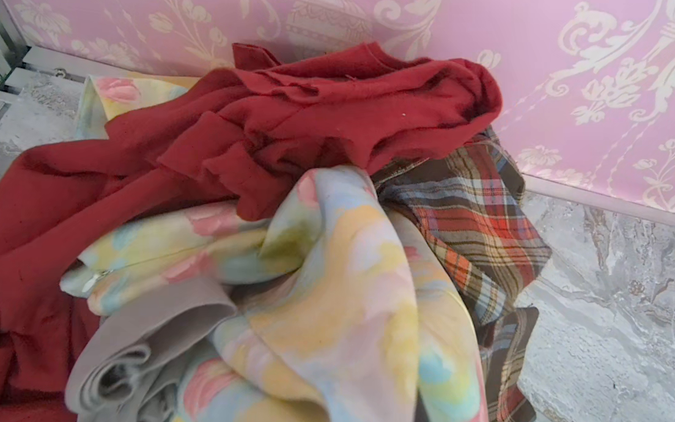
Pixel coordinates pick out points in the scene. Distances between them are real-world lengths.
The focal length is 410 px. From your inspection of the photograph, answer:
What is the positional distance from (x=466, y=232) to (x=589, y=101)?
0.215m

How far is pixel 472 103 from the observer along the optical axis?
0.218 m

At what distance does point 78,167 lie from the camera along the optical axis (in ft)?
0.765

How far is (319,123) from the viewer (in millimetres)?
198

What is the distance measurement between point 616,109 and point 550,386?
26.7 centimetres

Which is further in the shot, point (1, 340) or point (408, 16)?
point (408, 16)

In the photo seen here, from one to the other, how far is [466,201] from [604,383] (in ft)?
0.839

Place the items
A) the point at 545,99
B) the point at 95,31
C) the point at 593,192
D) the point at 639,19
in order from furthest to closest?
1. the point at 593,192
2. the point at 95,31
3. the point at 545,99
4. the point at 639,19

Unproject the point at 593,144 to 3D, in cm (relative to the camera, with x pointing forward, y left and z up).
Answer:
(43.6, -29.6, 7.2)

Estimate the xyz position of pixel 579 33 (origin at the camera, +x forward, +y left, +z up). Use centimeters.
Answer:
(31.9, -21.1, 14.4)

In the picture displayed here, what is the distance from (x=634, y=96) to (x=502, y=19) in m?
0.167

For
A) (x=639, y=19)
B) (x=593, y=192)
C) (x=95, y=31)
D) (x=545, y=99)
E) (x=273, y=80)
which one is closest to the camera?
(x=273, y=80)

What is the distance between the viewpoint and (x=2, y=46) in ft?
1.463

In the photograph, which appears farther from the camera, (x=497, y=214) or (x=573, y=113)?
(x=573, y=113)

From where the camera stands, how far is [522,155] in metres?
0.478

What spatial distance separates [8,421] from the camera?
0.287m

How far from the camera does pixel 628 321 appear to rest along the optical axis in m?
0.440

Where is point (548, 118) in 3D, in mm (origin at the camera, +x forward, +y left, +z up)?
(416, -231, 94)

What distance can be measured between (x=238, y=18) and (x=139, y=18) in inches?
4.00

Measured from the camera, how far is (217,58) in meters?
0.432

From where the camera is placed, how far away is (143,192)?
0.654 ft

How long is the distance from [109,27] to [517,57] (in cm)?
40.4

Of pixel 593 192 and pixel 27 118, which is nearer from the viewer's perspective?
pixel 27 118
